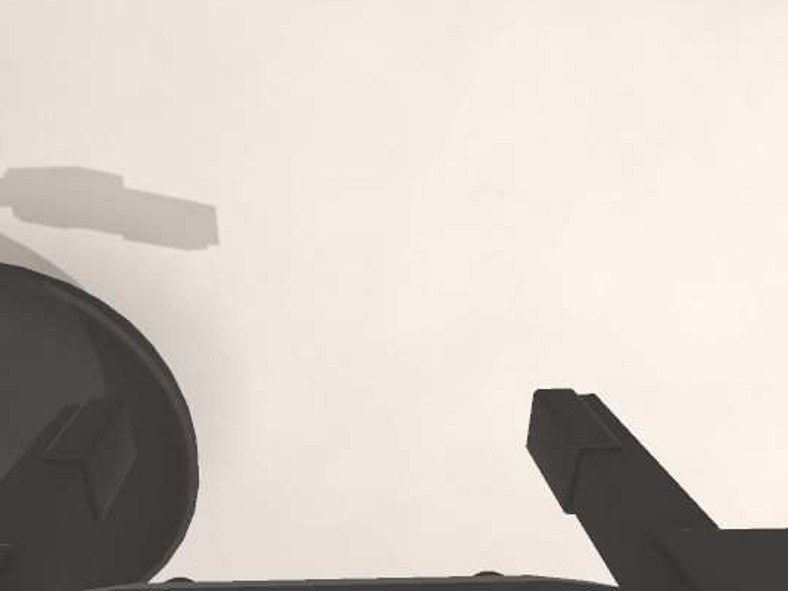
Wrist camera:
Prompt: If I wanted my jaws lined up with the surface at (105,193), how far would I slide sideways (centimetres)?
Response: 9.1 centimeters left, approximately.

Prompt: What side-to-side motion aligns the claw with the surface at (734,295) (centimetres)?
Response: Approximately 18.6 centimeters right.

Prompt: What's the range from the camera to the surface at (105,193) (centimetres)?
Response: Somewhere near 20.7 centimeters.

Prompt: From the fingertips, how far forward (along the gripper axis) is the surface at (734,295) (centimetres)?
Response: Roughly 11.1 centimeters.

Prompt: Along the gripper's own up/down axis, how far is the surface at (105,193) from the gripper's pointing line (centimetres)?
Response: Target offset 3.7 centimeters up.

